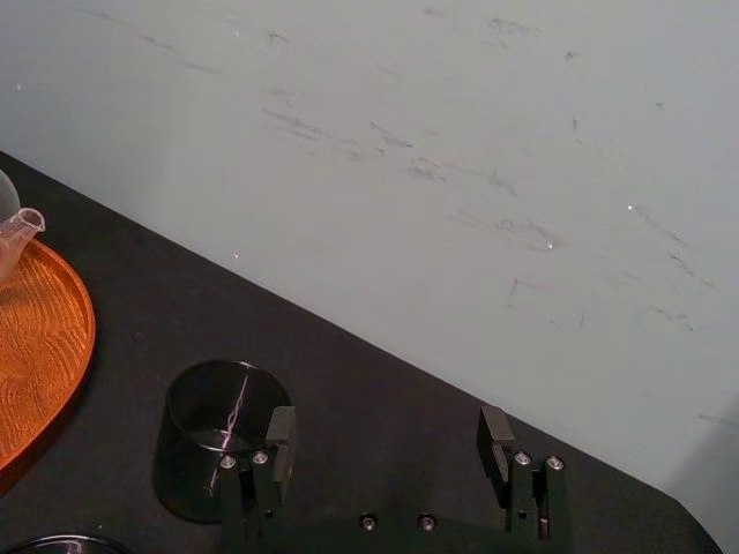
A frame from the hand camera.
Compute the depth of pixel (463, 247) in camera coordinates. Report lengths in inches. Digits only.
15.6
Pixel (203, 508) — depth in inches? Digits only.
9.1
Work out how far pixel (323, 284) is from the camera's viewpoint. Report lengths in inches. Digits only.
17.8
camera to pixel (521, 147) distance pls
Report lengths in inches. Digits only.
14.0
I want to know how far pixel (438, 230) is from the camera. Report lengths in inches. Digits only.
15.7
Farther one, pixel (659, 96) or pixel (52, 142)?
pixel (52, 142)
